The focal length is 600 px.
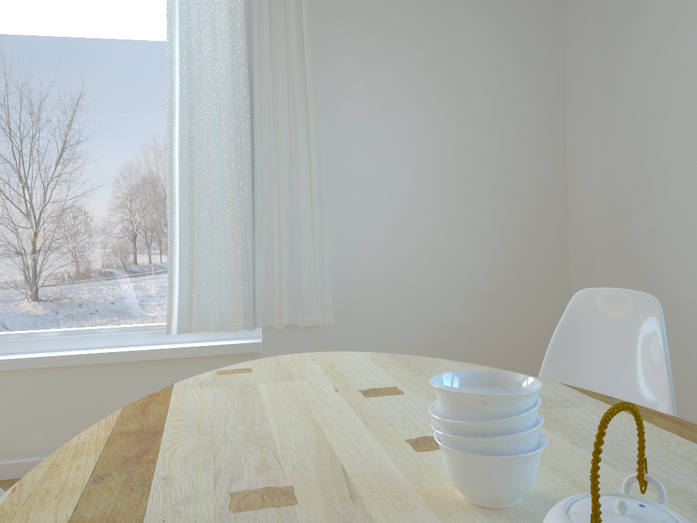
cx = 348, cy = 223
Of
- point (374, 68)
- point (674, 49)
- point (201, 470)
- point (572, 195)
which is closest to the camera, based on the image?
point (201, 470)

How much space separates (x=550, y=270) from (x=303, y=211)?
56.0 inches

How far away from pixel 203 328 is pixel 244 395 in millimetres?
1497

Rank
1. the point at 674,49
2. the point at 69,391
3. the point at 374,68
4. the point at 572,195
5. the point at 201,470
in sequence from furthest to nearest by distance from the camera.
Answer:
1. the point at 572,195
2. the point at 374,68
3. the point at 69,391
4. the point at 674,49
5. the point at 201,470

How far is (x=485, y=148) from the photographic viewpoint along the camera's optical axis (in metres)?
3.23

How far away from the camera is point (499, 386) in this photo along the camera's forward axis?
2.90ft

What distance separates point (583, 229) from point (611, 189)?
308 mm

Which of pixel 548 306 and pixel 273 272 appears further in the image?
pixel 548 306

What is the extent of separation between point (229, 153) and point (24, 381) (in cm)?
138

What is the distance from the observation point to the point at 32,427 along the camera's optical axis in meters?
2.72

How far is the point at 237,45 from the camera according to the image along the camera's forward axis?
9.38ft

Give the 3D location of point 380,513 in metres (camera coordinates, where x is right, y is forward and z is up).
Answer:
(0.04, 0.78, -0.38)

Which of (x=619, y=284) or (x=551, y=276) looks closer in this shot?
(x=619, y=284)

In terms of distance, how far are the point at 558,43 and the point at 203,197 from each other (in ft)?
6.88

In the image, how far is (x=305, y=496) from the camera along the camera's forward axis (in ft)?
2.75

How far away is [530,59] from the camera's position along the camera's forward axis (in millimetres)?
3293

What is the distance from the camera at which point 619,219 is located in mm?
2927

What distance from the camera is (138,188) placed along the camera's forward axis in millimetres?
2919

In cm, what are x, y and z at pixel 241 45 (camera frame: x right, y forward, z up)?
(-50, 285, 84)

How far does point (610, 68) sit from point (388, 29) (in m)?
1.12

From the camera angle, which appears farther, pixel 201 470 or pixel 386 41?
pixel 386 41

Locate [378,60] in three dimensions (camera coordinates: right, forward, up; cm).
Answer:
(16, 310, 84)

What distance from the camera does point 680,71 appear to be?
8.29ft
